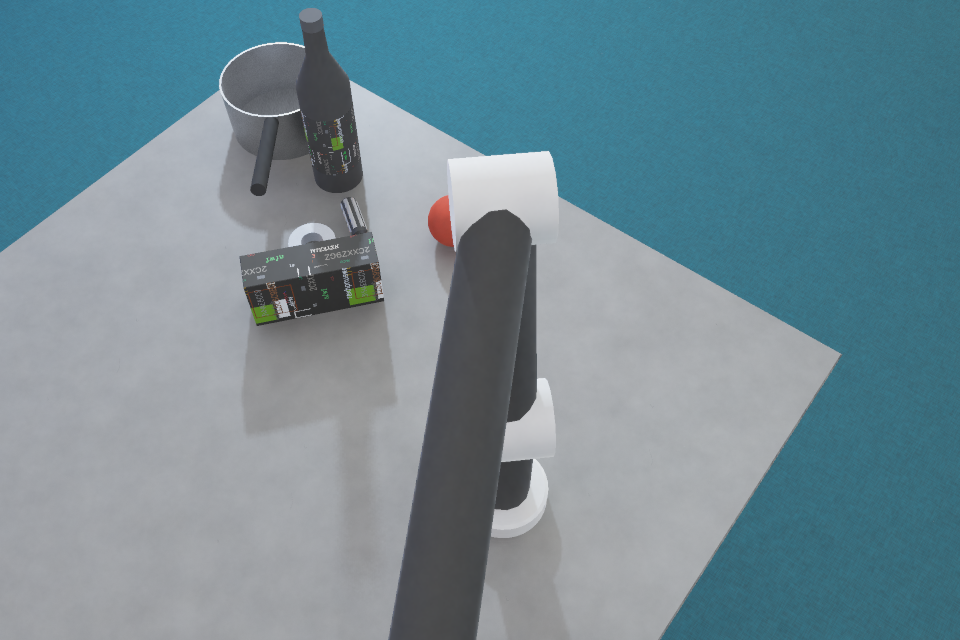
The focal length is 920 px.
How far away from the viewer does the pot at pixel (265, 93) sit, in m? Round it. Answer: Approx. 1.5m.
Of pixel (827, 287) and the box at pixel (312, 278), which sits deeper in the scene? Answer: Pixel (827, 287).
camera to pixel (660, 182) distance pls
Give it in m. Round it. Answer: Approx. 2.3m.
How far off is the bottle at pixel (327, 111) from whoever took this picture, in m? Round it. Answer: Approx. 1.3m.
Please report the distance between the lens and pixel (444, 83). Give it in m. Round it. Answer: Approx. 2.5m.
Range to the screwdriver at pixel (353, 216), in m? Round it. Answer: Approx. 1.4m.
Distance of pixel (264, 154) from the lens, in m? Round it. Answer: Approx. 1.3m.
